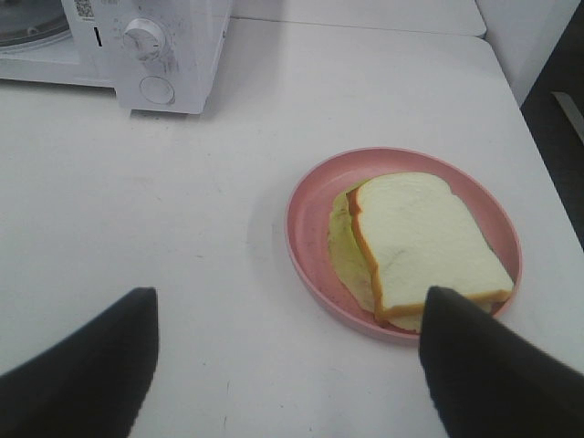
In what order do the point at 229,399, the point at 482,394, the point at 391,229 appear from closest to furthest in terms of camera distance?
the point at 482,394, the point at 229,399, the point at 391,229

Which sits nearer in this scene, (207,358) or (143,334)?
(143,334)

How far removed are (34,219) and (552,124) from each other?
173.0 centimetres

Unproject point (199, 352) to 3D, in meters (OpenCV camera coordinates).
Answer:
(-0.072, 0.119, 0.358)

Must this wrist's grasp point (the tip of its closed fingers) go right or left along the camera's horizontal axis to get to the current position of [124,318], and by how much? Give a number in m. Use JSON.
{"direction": "left", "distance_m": 0.035}

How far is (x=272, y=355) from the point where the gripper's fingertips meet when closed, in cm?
25.6

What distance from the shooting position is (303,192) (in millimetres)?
445

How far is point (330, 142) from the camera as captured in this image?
52.3 cm

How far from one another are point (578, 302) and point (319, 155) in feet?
0.927

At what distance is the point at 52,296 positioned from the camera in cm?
38.2

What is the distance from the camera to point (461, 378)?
99 mm

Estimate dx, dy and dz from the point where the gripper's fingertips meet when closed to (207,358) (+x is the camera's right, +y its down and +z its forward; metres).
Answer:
(-0.065, 0.091, 0.234)

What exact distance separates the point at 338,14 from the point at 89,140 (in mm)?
427

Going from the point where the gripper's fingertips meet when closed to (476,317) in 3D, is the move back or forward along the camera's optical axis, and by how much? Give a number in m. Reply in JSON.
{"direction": "back", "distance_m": 0.022}

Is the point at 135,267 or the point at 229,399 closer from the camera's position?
the point at 229,399

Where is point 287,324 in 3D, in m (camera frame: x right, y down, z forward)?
(-0.003, 0.102, 0.377)

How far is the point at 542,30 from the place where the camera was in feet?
1.857

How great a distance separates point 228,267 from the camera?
408mm

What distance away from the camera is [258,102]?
22.17 inches

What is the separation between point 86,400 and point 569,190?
1659mm

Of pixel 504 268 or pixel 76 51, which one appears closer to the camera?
pixel 504 268

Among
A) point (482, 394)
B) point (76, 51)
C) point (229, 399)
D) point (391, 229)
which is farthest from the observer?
point (76, 51)

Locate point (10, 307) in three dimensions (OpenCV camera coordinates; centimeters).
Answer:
(-22.8, 8.6, 37.4)

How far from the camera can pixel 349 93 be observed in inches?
23.09

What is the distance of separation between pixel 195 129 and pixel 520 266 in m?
0.361

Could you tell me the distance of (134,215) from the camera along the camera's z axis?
0.440 metres

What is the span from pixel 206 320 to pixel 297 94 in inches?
12.59
